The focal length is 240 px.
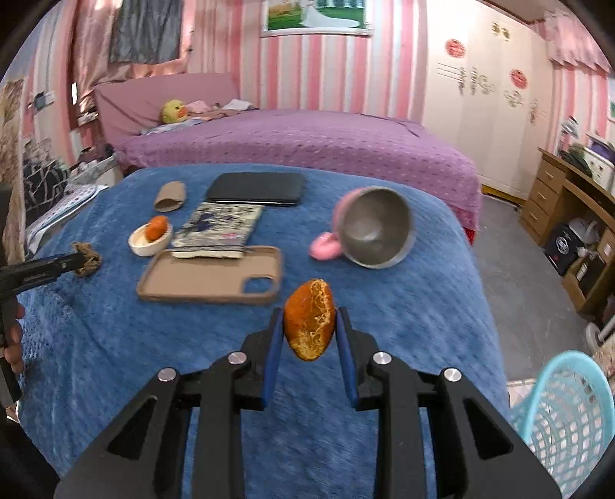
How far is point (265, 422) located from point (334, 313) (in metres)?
0.09

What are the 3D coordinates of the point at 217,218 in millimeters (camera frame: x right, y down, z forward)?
(-117, -44, 290)

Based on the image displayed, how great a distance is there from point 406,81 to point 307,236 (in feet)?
9.24

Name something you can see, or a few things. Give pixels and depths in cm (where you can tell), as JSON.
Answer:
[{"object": "orange peel", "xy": [309, 319], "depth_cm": 10.7}, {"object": "wooden desk", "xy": [569, 200]}, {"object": "light blue mesh basket", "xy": [565, 415]}]

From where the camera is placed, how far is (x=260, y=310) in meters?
0.19

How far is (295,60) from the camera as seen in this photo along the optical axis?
2.13 meters

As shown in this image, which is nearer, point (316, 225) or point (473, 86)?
point (316, 225)

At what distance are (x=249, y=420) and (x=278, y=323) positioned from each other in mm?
81

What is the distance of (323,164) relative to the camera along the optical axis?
90.9 centimetres

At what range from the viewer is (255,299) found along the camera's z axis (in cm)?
19.7

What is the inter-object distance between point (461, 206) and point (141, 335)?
1.06 meters

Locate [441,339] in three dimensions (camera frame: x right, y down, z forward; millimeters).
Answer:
(111, 73, 166)

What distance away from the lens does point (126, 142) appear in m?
1.12

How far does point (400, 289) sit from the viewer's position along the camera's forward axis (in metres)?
0.21

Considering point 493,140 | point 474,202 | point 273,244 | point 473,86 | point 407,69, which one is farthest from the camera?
point 407,69

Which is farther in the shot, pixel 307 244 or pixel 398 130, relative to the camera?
pixel 398 130

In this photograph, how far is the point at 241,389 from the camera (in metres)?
0.06

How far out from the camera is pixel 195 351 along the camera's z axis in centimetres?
15.8
